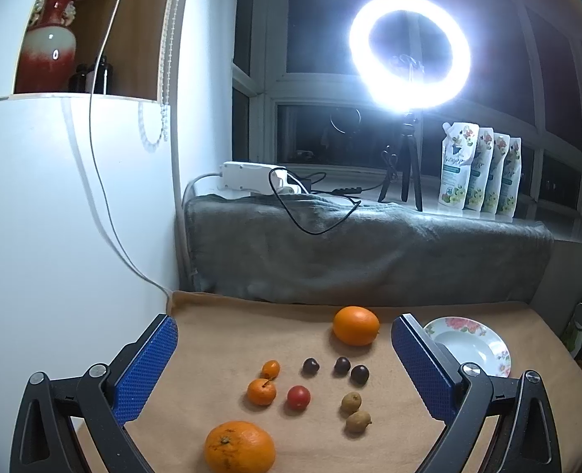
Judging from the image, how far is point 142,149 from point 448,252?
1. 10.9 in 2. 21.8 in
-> 2
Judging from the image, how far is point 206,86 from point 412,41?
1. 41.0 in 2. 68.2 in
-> 1
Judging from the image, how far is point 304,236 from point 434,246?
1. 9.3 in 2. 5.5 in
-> 1
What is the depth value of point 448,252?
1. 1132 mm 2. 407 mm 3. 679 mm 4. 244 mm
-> 2
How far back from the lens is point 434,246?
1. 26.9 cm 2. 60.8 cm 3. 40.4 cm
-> 3
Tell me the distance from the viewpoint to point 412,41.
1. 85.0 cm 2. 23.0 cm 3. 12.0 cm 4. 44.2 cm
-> 1
